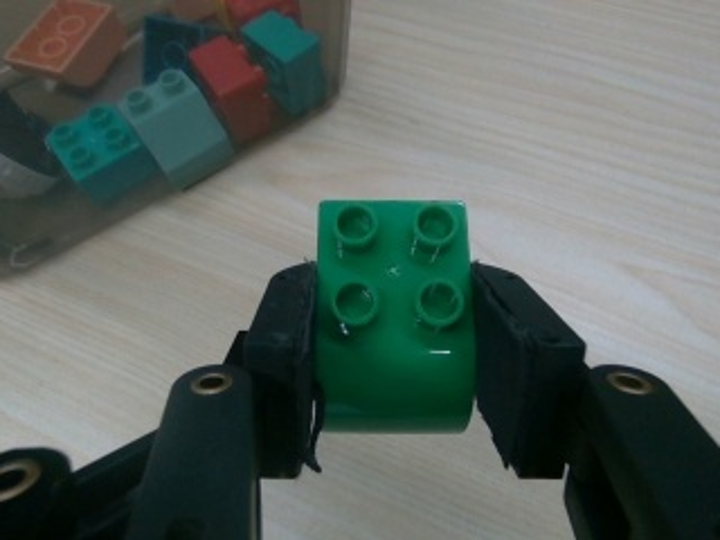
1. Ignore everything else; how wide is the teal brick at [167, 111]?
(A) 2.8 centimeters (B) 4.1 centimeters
(A) 2.8 centimeters
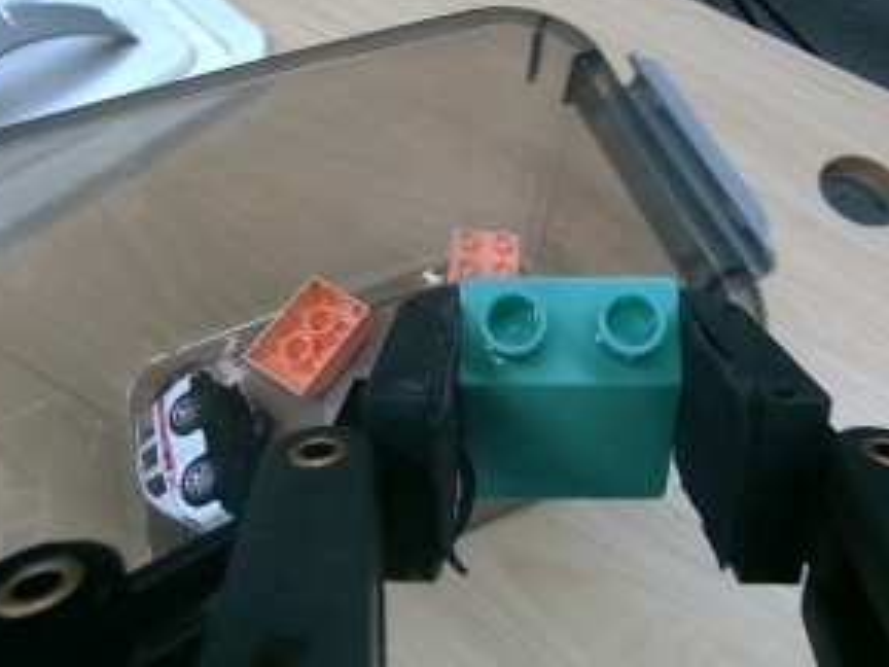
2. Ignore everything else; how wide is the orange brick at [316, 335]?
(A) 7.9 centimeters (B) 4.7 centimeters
(B) 4.7 centimeters
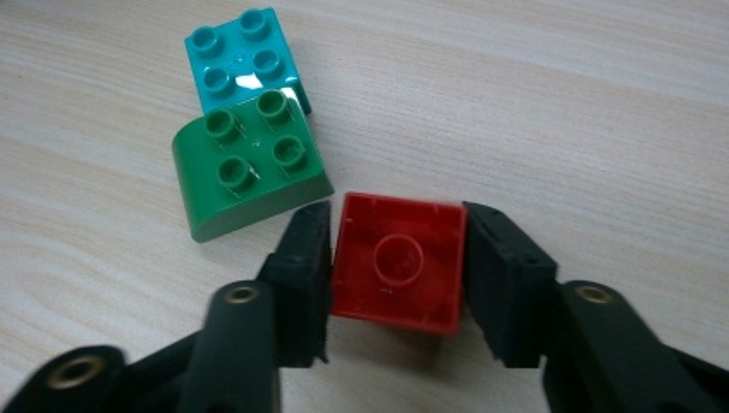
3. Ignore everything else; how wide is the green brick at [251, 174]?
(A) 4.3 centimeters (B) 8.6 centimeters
(A) 4.3 centimeters
